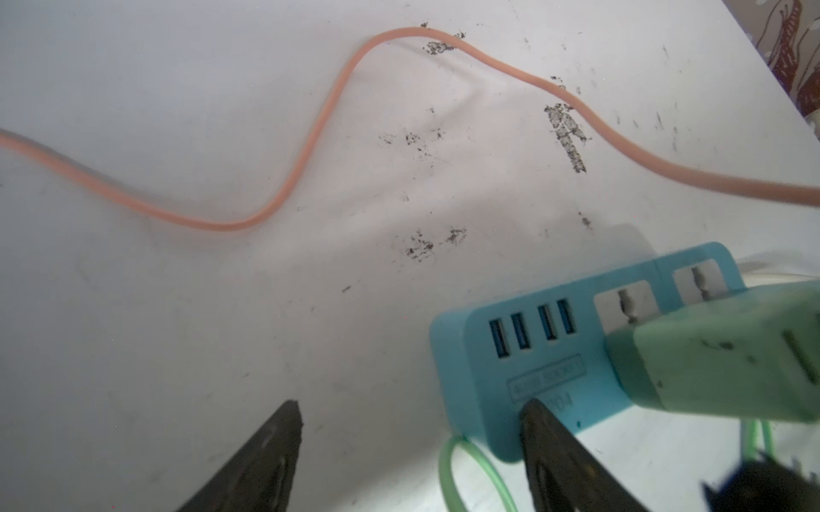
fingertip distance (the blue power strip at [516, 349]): 4.4 cm
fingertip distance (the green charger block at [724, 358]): 9.3 cm
